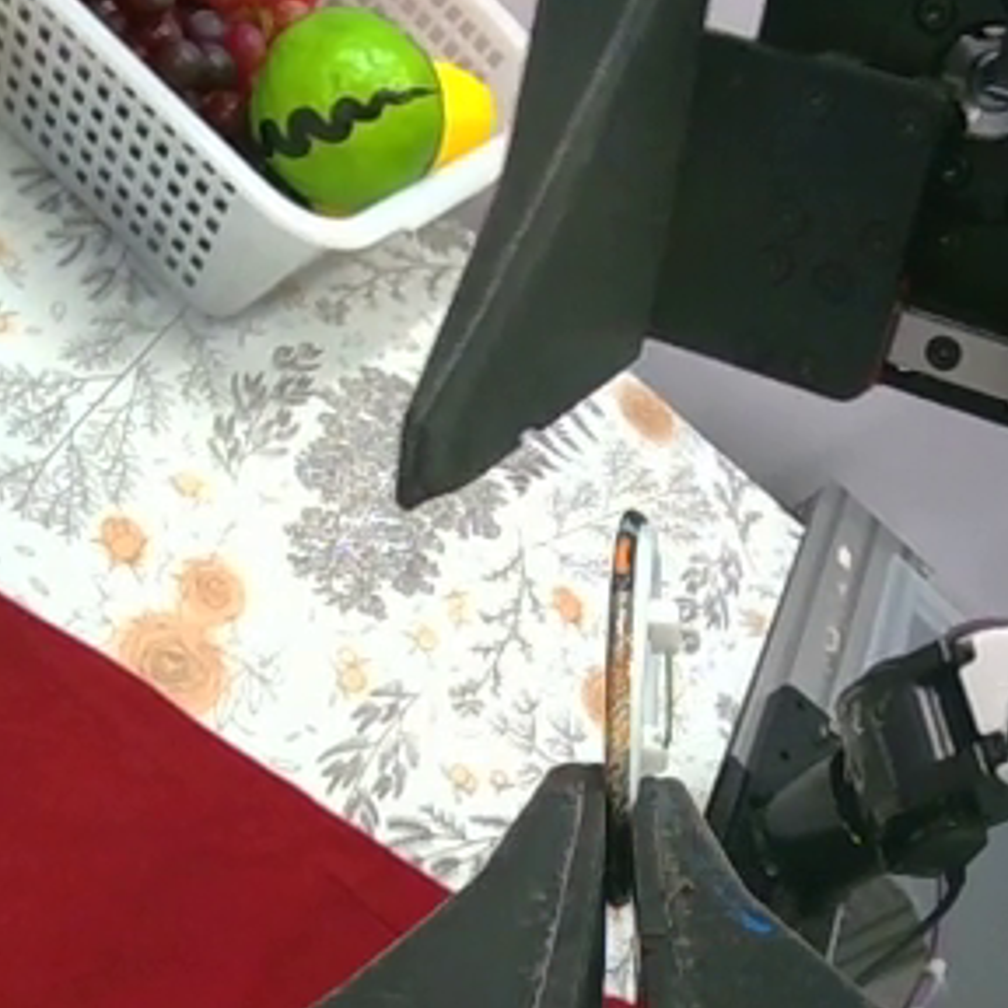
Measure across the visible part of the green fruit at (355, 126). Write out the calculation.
Real span ≈ 7.8 cm
Edge pixels: (302, 19), (389, 194)
Apparent span = √((389 - 302)² + (194 - 19)²) = 195 px
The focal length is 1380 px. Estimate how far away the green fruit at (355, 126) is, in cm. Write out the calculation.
Distance from the camera = focal length · real span / apparent span = 1380 · 7.8 / 195 = 55.2 cm
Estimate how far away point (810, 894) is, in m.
0.653
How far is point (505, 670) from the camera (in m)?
0.630
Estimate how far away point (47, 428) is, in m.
0.541
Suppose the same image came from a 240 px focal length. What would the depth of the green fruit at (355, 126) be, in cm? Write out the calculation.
Distance from the camera = focal length · real span / apparent span = 240 · 7.8 / 195 = 9.6 cm
